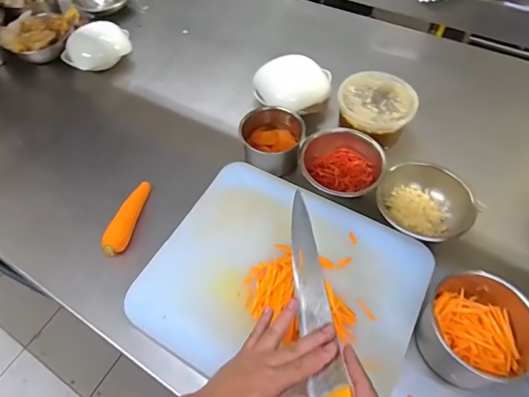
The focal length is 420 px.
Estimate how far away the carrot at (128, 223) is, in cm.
77.1
